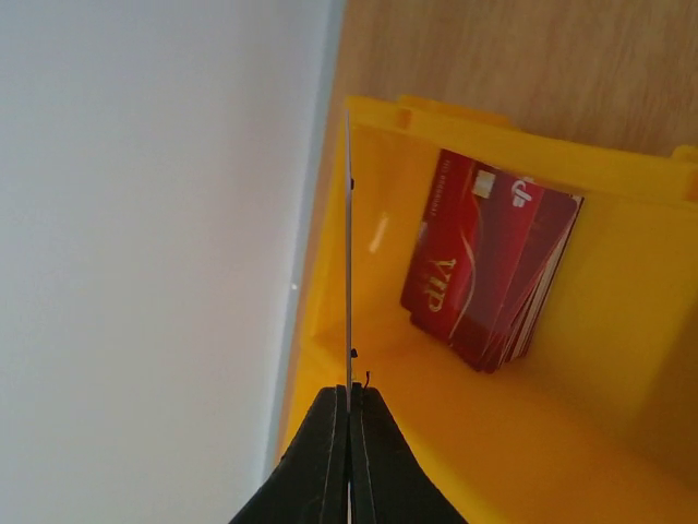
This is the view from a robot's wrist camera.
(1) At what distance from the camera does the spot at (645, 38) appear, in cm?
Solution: 15.5 cm
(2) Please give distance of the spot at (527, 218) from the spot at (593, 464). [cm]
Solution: 9.6 cm
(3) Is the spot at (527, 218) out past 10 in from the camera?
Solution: no
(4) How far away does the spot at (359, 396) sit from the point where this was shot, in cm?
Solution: 8.4 cm
